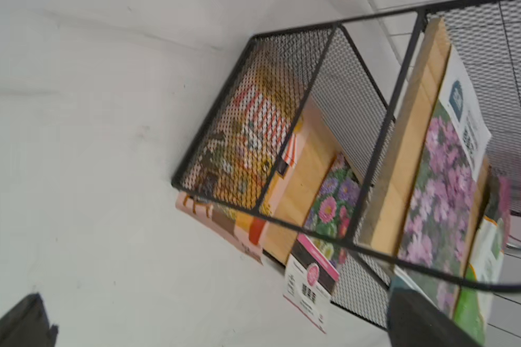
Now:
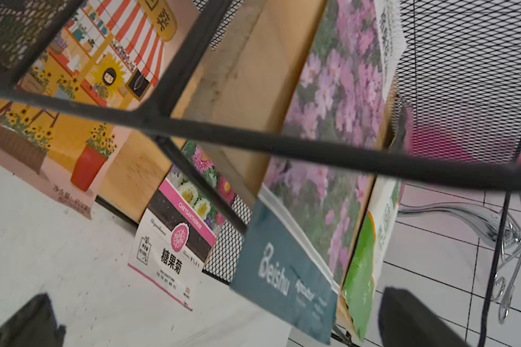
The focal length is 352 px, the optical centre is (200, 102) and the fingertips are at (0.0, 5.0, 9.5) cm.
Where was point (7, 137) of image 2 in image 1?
[217, 216]
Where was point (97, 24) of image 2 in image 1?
[258, 136]
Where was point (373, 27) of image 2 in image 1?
[457, 144]
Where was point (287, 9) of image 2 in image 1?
[399, 171]
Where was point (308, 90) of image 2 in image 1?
[415, 210]
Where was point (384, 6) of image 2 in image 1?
[465, 125]
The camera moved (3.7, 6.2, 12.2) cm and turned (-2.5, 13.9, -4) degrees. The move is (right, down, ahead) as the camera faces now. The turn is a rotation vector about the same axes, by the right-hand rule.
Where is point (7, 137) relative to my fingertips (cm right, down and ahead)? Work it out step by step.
In image 1: (217, 216)
Lens distortion: small
With the camera's turn undone = (217, 216) rotated by (2.5, -13.9, 4) degrees = (123, 199)
Disparity in x = 123 − 7 = 116 px
Pixels from centre = 123 − 200 = -77 px
Depth = (focal length × move right − pixels from centre × move ahead) / disparity = (352 × 3.7 − (-77) × 12.2) / 116 = (1302.4 − (-939.4)) / 116 = 2241.8 / 116 = 19.3 cm
Right of the camera = (x − centre x) × depth / focal length = (7 − 200) × 19.3 / 352 = -10.6 cm
Down from the camera = (y − centre y) × depth / focal length = (137 − 102) × 19.3 / 352 = 1.9 cm
Offset = (right, down, depth) − fingertips = (-10.6, 1.9, 19.3) − (0.0, 5.0, 9.5) = (-10.6, -3.1, 9.8) cm
Between the fingers? no
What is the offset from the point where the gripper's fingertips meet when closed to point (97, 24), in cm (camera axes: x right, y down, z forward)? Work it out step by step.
In image 1: (258, 136)
Lens distortion: small, but non-square pixels can throw off triangulation
Depth ≈ 22.2 cm
Right of the camera ≈ -6.5 cm
Down from the camera ≈ -4.6 cm
Offset = (right, down, depth) − fingertips = (-6.5, -4.6, 22.2) − (0.0, 5.0, 9.5) = (-6.5, -9.6, 12.7) cm
Between the fingers? no
